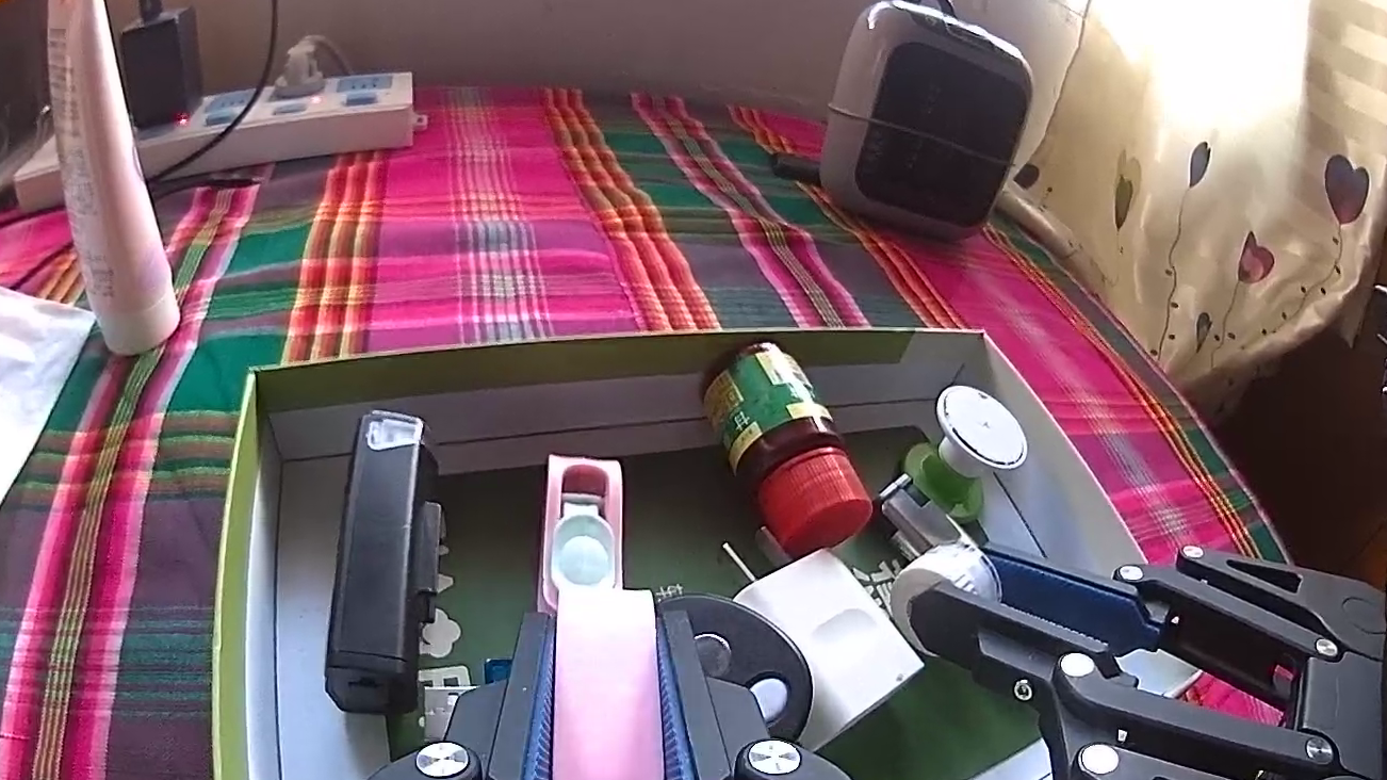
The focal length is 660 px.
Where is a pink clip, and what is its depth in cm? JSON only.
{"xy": [608, 754], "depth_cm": 9.6}
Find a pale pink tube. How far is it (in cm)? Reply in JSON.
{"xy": [129, 283], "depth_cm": 17.4}
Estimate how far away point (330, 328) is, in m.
0.213
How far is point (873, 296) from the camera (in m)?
0.282
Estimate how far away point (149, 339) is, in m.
0.193
